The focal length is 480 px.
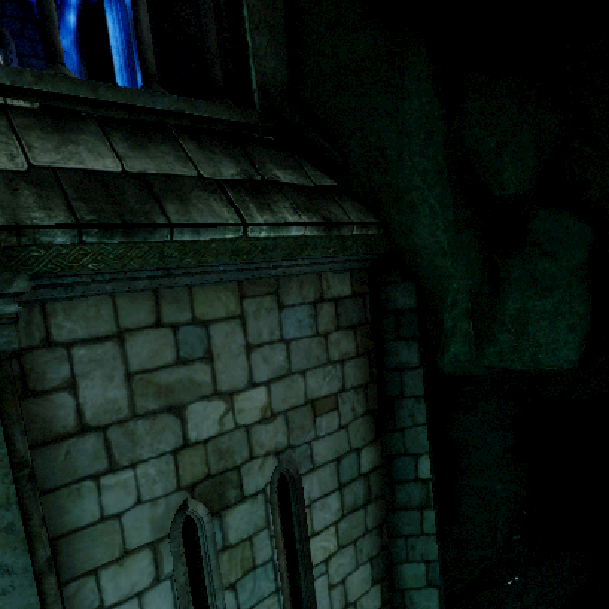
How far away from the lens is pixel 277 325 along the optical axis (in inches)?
177

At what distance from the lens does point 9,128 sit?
3.63 m

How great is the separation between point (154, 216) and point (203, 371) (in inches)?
50.5

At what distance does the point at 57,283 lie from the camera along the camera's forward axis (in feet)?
10.8

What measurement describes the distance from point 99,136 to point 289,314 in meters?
2.13

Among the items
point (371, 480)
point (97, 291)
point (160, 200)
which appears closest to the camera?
point (97, 291)

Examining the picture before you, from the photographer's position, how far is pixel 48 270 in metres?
3.18

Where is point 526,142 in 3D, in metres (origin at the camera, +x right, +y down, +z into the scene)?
(2.14, -1.55, 4.50)

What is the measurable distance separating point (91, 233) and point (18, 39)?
8.70m

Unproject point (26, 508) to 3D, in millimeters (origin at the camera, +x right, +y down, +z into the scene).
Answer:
(-1528, 1135, 2716)

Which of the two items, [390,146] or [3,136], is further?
[390,146]

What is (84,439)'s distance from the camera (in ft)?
11.3

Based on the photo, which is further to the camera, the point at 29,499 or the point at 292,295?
the point at 292,295

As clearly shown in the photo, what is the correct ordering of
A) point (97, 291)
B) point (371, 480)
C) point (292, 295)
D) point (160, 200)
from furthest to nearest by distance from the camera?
1. point (371, 480)
2. point (292, 295)
3. point (160, 200)
4. point (97, 291)

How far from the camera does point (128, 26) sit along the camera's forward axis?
7390 millimetres

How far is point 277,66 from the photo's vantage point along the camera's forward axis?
534cm

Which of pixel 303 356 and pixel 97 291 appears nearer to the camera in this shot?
pixel 97 291

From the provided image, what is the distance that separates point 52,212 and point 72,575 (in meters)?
2.48

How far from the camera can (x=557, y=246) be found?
4697 mm

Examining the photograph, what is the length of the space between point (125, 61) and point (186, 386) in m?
5.70

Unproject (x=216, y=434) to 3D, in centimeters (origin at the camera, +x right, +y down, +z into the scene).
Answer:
(-73, 111, 408)

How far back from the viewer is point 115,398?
11.8ft

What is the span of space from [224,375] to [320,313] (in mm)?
1220
